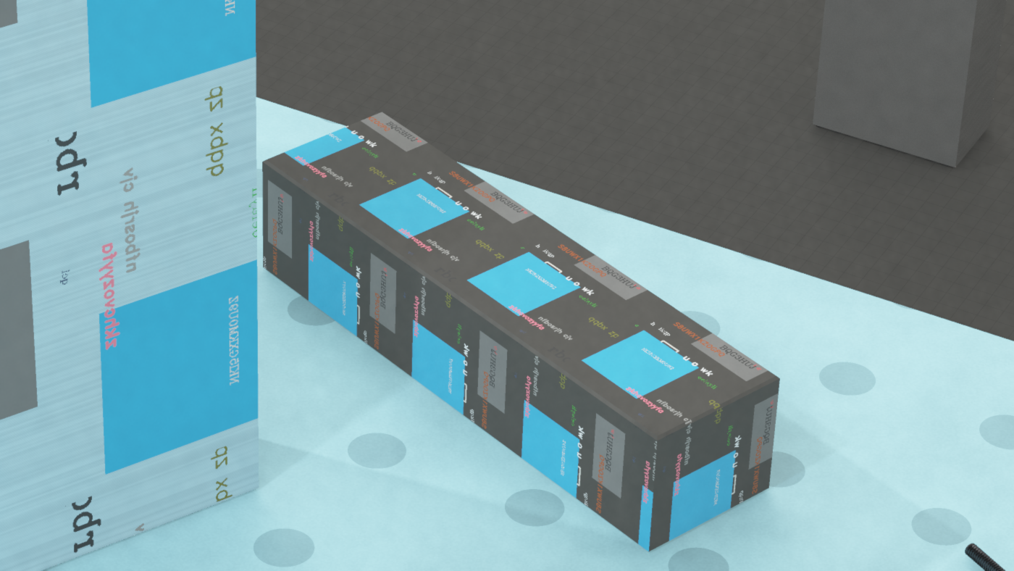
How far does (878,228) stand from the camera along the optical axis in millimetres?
2693

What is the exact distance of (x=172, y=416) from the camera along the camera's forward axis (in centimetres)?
94.4

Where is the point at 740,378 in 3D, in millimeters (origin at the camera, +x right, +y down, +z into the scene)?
(65, 26, 962)

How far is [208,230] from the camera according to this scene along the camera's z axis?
0.917m

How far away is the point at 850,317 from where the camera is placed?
1.059 meters

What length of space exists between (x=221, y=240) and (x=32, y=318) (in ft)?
0.189

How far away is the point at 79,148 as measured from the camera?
2.879 feet

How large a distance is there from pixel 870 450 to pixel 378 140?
181mm

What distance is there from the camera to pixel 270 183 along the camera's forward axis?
3.436ft

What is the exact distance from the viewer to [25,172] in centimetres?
87.1

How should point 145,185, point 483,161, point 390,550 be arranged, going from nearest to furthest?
1. point 145,185
2. point 390,550
3. point 483,161

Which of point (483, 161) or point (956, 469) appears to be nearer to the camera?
point (956, 469)

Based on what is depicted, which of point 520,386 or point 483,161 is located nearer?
point 520,386

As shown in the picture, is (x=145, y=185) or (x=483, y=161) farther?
(x=483, y=161)

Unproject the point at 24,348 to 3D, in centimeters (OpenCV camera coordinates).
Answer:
(-12.6, 1.6, 90.0)

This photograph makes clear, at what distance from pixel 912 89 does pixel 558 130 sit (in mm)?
288

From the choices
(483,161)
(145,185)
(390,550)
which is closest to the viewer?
(145,185)

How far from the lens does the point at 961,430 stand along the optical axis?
1013 millimetres

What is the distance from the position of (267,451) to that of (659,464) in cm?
12.1

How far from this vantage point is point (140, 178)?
0.894 m

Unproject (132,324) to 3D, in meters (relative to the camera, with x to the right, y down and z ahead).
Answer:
(-0.100, 0.010, 0.918)

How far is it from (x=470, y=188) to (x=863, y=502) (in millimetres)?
155

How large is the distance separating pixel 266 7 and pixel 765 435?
2.007 m
